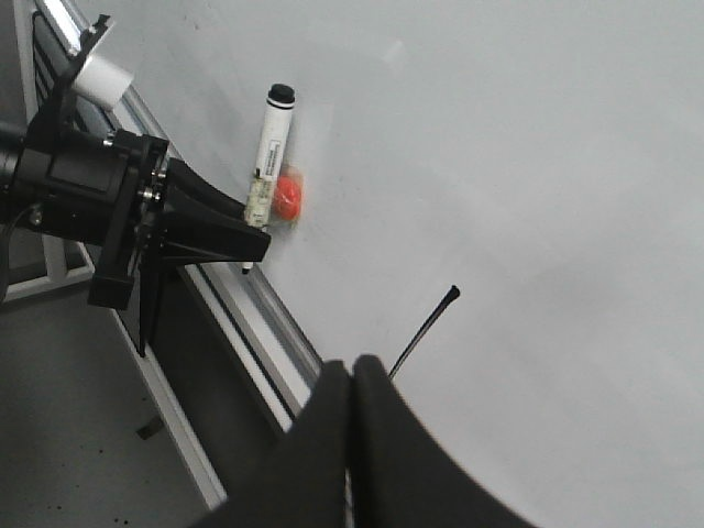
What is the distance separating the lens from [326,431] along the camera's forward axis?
82 mm

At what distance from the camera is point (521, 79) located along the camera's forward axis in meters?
0.206

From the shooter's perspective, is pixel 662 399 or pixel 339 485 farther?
pixel 662 399

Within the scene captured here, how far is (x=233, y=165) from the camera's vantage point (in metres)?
0.397

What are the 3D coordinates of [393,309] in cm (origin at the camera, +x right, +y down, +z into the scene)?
(2.0, 3.1, 29.3)

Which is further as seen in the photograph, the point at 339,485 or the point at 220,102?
the point at 220,102

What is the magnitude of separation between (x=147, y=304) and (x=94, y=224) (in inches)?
16.86

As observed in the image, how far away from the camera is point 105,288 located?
0.265m

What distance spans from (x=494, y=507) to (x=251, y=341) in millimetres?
398

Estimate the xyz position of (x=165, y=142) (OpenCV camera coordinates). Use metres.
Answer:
(-0.115, -0.066, 0.325)

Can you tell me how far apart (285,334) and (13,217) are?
186mm

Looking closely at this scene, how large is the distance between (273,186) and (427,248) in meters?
0.116

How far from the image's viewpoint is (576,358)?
0.212 metres

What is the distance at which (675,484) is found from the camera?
0.195 metres

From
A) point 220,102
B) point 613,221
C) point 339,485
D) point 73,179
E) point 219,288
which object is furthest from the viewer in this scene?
point 219,288

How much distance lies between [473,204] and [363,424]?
0.163 m

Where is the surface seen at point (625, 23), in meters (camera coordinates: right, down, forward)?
(0.088, -0.075, 0.179)

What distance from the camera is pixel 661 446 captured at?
0.642 feet

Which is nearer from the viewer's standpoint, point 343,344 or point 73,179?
point 73,179

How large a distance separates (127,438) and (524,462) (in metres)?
1.138

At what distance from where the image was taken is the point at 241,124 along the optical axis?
14.72 inches

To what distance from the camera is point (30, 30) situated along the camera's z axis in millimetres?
796

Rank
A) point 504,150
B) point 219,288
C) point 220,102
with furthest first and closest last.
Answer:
point 219,288
point 220,102
point 504,150
